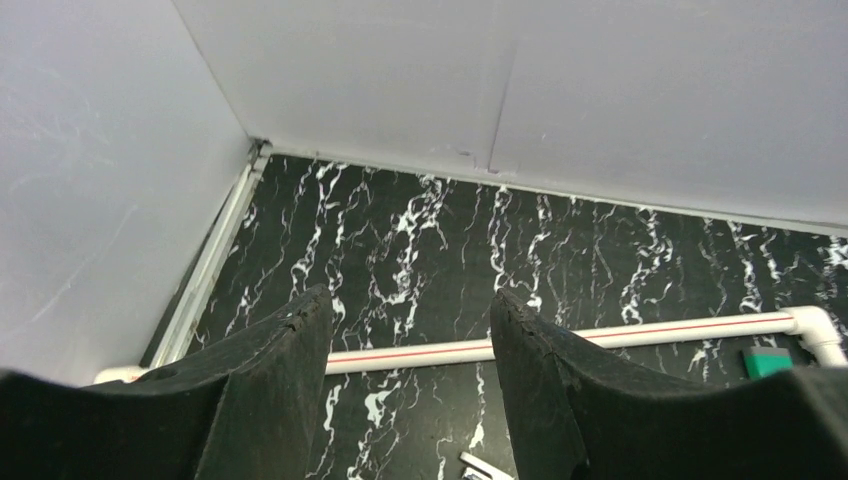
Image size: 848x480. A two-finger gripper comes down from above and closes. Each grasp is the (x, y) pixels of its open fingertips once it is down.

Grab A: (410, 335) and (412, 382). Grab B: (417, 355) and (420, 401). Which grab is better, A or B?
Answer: A

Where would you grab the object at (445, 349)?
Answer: [[409, 340], [412, 376]]

